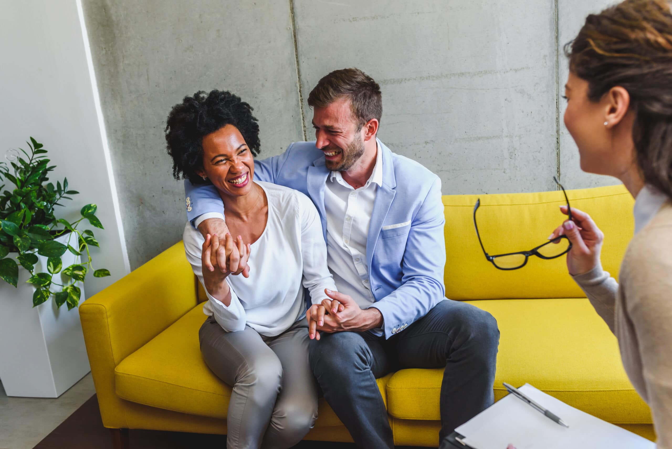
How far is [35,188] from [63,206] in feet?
1.15

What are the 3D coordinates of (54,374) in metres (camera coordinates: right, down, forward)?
(-1.36, 0.73, 2.48)

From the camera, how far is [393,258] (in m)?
1.82

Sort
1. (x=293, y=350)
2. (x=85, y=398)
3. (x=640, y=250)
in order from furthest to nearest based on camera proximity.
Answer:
(x=85, y=398) > (x=293, y=350) > (x=640, y=250)

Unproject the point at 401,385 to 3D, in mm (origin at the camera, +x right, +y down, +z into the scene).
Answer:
(208, 509, 1626)

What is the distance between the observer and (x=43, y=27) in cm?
257

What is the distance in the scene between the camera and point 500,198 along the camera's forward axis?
2146 millimetres

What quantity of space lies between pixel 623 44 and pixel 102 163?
253cm

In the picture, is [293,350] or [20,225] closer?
[293,350]

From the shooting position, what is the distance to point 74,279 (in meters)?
2.48

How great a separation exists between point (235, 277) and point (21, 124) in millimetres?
1775

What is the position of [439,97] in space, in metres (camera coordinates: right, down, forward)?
(0.48, -0.58, 2.37)

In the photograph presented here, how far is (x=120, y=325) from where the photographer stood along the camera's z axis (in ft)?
6.25

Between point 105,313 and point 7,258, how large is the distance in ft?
2.54

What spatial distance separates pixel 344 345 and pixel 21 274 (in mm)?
1667

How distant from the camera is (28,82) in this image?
2.64 metres

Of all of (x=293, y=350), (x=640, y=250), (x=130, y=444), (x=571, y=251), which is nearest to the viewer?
(x=640, y=250)

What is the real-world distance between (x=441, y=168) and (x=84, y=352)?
80.2 inches

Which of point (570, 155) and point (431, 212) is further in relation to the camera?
point (570, 155)

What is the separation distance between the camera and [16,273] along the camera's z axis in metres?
2.27

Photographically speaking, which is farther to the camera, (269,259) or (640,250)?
(269,259)

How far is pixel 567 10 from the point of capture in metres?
2.20

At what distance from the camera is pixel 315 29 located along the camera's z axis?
2389 millimetres
